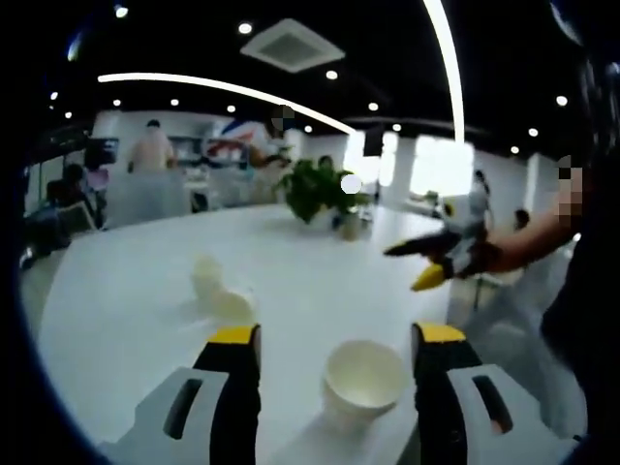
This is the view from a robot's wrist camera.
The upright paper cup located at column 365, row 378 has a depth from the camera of 147 millimeters.
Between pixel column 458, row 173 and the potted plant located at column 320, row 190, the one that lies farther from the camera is pixel column 458, row 173.
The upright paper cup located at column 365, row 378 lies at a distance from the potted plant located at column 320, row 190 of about 690 millimeters.
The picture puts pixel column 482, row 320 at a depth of 256 millimeters.
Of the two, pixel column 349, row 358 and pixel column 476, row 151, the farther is pixel column 476, row 151.
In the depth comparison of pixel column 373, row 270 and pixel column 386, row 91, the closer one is pixel column 373, row 270.
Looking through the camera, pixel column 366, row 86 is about 3111 millimeters away.
